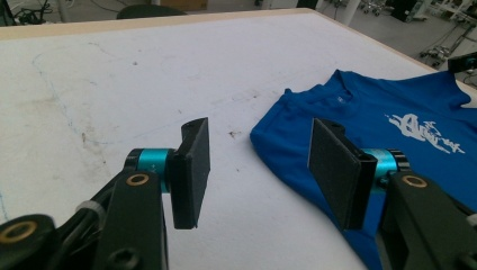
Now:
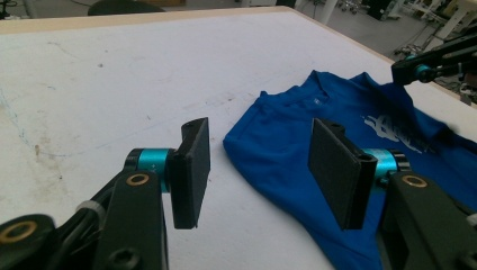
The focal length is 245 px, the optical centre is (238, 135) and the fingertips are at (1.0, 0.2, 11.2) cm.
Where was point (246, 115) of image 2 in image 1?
[271, 111]
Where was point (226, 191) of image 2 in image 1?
[253, 181]
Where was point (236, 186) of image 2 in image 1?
[263, 176]
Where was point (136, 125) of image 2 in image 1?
[168, 118]
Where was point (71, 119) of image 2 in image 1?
[111, 111]
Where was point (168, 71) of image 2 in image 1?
[196, 69]
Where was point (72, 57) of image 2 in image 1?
[110, 56]
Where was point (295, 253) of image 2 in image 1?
[319, 240]
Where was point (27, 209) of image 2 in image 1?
[77, 188]
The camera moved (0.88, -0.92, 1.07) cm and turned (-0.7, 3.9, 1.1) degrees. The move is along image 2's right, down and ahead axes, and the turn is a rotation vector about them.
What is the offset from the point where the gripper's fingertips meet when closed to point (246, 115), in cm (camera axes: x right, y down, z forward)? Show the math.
Match in image 1: (271, 111)
Lens distortion: small
Corrected for the turn = (271, 111) rotated by (0.7, -3.9, -1.1) degrees = (254, 108)
Disparity in x = 254 - 246 = 8 px, too small to triangulate
Estimated depth ~ 26.4 cm
Right of the camera = (x - centre x) * depth / focal length = (246 - 238) * 26.4 / 245 = 0.9 cm
Down from the camera = (y - centre y) * depth / focal length = (115 - 135) * 26.4 / 245 = -2.2 cm
From the fingertips = (right, down, depth) - fingertips = (0.9, -2.2, 26.4) - (1.0, 0.2, 11.2) = (-0.1, -2.4, 15.2) cm
Between the fingers? no
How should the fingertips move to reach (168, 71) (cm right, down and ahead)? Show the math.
Match in image 1: (196, 69)
Lens distortion: small
Corrected for the turn = (196, 69) rotated by (0.7, -3.9, -1.1) degrees = (177, 66)
Disparity in x = 177 - 168 = 9 px, too small to triangulate
Estimated depth ~ 29.7 cm
Right of the camera = (x - centre x) * depth / focal length = (168 - 238) * 29.7 / 245 = -8.5 cm
Down from the camera = (y - centre y) * depth / focal length = (71 - 135) * 29.7 / 245 = -7.8 cm
From the fingertips = (right, down, depth) - fingertips = (-8.5, -7.8, 29.7) - (1.0, 0.2, 11.2) = (-9.5, -8.0, 18.5) cm
Between the fingers? no
